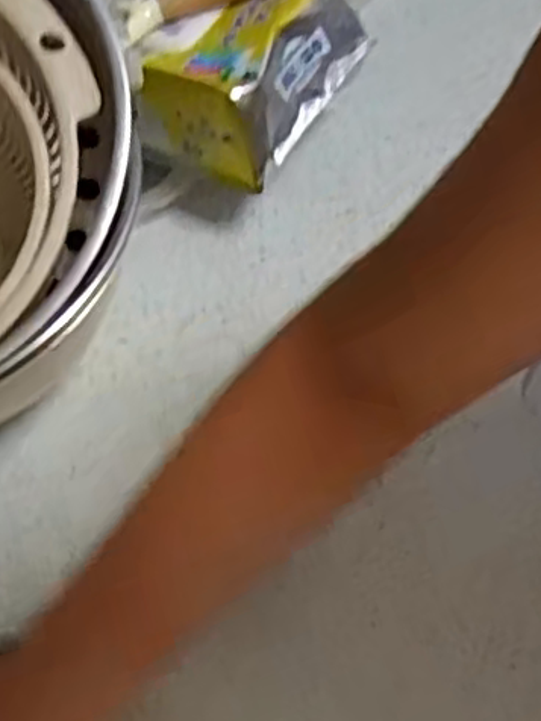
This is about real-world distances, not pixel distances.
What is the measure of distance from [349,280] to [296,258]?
19.1cm

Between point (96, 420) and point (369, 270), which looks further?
point (96, 420)

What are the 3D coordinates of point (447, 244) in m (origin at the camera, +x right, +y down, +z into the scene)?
(0.065, -0.043, 0.347)

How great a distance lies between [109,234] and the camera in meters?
0.423

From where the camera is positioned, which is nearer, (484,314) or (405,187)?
(484,314)

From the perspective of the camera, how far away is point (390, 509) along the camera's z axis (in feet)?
1.606

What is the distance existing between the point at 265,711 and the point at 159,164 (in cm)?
32.7

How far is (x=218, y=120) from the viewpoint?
51.9 centimetres

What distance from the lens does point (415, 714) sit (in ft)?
1.472

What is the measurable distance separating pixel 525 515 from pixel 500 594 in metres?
0.042

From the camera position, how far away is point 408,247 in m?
0.373

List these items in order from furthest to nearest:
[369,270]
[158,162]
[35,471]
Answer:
[158,162] → [35,471] → [369,270]

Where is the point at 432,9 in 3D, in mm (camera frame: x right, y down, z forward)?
(121, -262, 699)

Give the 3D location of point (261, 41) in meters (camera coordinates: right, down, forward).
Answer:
(-0.005, -0.176, 0.520)

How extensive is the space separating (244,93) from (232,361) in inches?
5.94

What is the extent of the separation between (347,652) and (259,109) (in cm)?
28.8

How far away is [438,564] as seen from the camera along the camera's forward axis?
1.561ft

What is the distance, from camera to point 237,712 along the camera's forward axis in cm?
44.4

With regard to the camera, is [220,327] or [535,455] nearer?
[535,455]

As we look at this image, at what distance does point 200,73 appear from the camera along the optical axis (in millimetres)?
522

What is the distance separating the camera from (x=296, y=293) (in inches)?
22.60

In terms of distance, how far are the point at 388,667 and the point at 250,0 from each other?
0.374m

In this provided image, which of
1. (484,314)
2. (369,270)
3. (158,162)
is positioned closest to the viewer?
(484,314)
